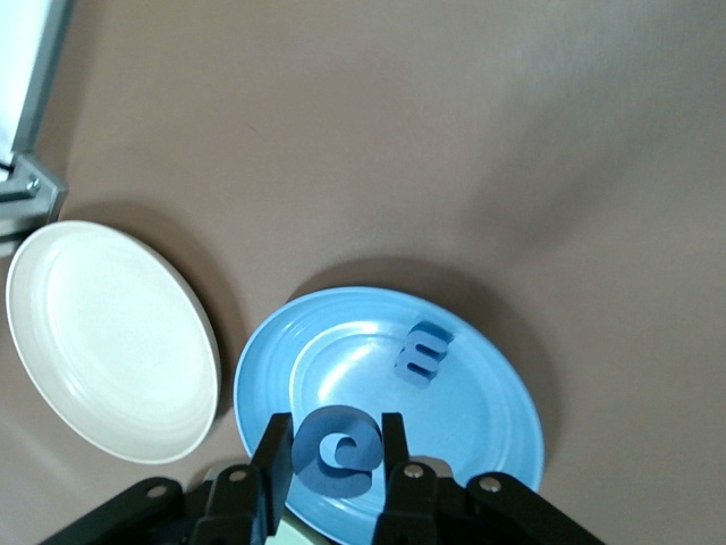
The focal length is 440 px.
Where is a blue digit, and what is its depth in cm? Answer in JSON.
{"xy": [359, 451], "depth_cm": 15.0}
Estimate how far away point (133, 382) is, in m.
0.356
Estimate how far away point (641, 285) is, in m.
0.224
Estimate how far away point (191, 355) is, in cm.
32.7
